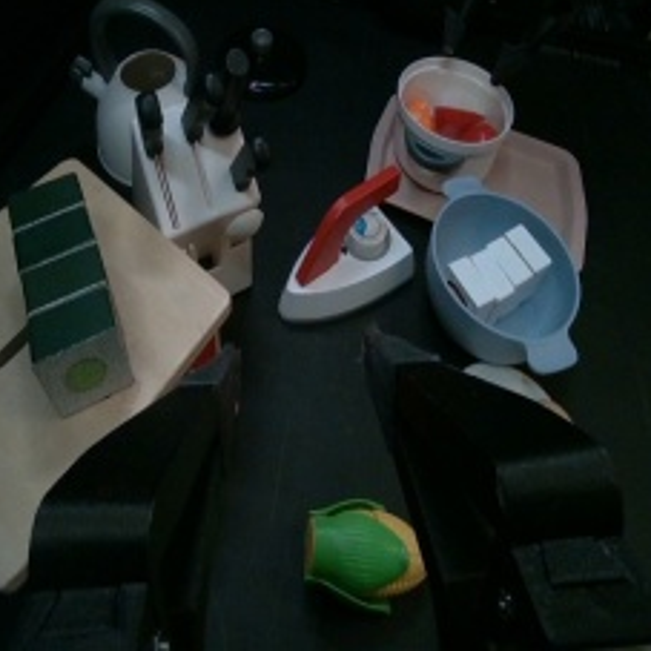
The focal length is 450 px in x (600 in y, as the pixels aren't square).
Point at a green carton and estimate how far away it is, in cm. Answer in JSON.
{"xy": [64, 285], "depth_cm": 26.1}
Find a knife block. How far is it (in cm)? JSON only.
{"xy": [199, 162], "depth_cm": 35.2}
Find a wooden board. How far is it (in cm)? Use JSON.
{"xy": [27, 405], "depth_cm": 26.5}
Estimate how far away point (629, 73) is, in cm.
63.6
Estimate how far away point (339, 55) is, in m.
0.62
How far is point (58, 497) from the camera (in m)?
0.06
